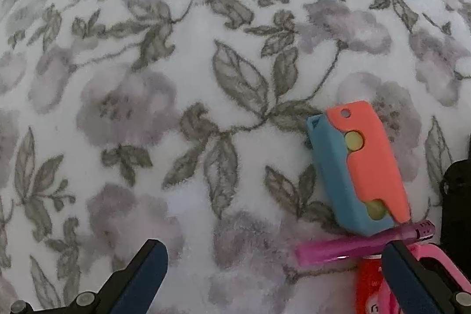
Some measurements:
real length of the orange-and-blue toy (inches)? 2.7
Distance between the magenta stick at pixel (x=350, y=246) and the floral cloth at pixel (x=131, y=80) please
(in inches) 6.5
